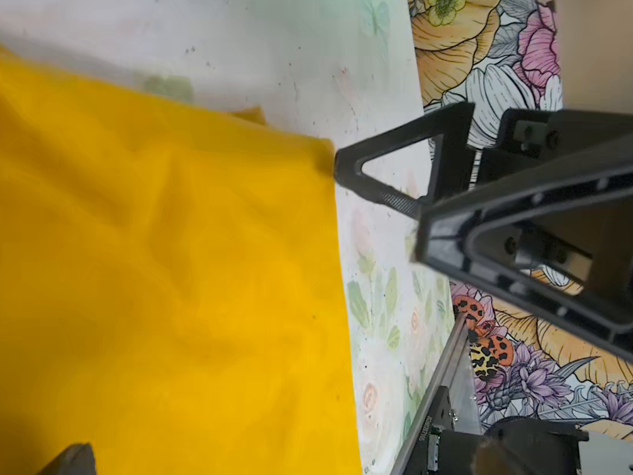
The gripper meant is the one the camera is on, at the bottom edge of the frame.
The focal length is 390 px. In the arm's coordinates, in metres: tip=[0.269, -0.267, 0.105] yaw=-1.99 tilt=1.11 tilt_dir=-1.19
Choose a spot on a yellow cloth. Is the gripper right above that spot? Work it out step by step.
Yellow cloth: at (39, 255)
Where the gripper would land: (128, 438)
Offset right in the image ≈ -0.035 m
Offset up in the image ≈ 0.051 m
Image right, in the arm's axes = (cos(yaw), sin(yaw)) = (cos(-1.99), sin(-1.99)) = (-0.407, -0.913)
Image up, in the arm's axes = (-sin(yaw), cos(yaw)) = (0.913, -0.407)
Move = offset right × image right + offset up × image up = -0.035 × (-0.407, -0.913) + 0.051 × (0.913, -0.407) = (0.061, 0.011) m
New position = tip + move = (0.269, -0.267) + (0.061, 0.011) = (0.330, -0.256) m
Length of the move = √(0.061² + 0.011²) = 0.062 m
Lined up (within 0.02 m)? 0.062 ≥ 0.02, so no
